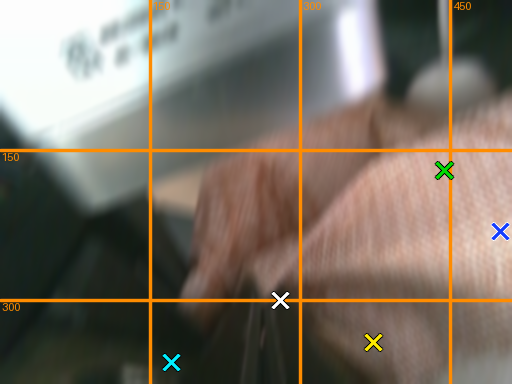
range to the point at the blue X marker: 81 mm
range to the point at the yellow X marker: 91 mm
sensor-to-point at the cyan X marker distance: 71 mm
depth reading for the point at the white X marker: 81 mm
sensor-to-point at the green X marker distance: 90 mm
